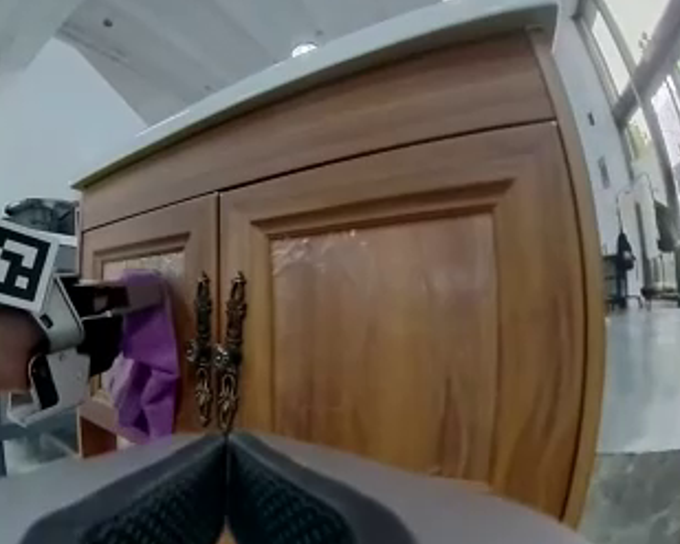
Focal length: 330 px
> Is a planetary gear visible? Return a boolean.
False
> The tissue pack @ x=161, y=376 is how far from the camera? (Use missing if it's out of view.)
missing
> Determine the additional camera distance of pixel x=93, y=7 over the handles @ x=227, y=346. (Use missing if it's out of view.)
Close to 365.5 cm.
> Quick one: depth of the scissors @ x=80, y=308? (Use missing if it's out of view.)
missing
